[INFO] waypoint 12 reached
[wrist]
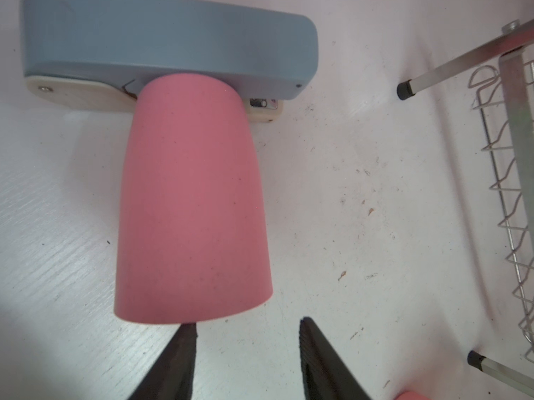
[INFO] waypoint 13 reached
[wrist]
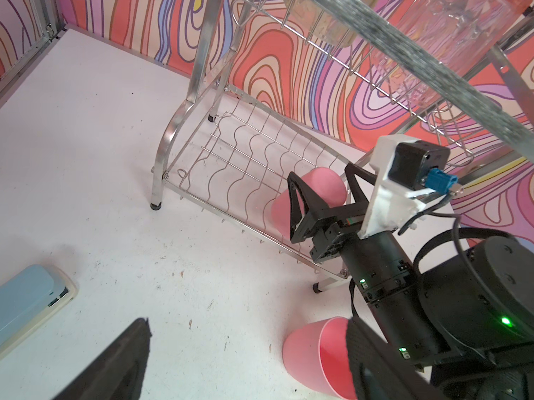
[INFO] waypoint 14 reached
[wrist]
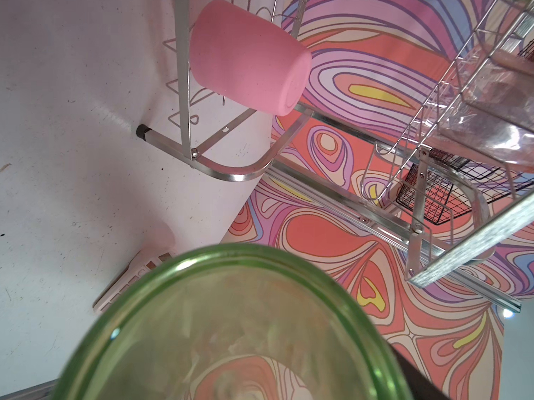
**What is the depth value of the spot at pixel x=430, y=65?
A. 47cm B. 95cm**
A

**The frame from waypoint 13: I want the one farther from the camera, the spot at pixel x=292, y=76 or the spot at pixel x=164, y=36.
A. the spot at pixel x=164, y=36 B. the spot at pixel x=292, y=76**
B

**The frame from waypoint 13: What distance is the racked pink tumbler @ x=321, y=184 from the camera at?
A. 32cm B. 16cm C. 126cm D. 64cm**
A

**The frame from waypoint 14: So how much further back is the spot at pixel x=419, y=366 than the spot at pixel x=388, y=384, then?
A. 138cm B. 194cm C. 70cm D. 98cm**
C

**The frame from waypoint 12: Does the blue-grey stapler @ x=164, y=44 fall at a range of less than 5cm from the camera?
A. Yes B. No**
B

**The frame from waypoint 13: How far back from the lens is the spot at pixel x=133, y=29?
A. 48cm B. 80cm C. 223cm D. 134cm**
A

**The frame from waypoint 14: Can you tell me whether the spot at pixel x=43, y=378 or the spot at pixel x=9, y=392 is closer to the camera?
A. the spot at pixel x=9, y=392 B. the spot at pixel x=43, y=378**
A

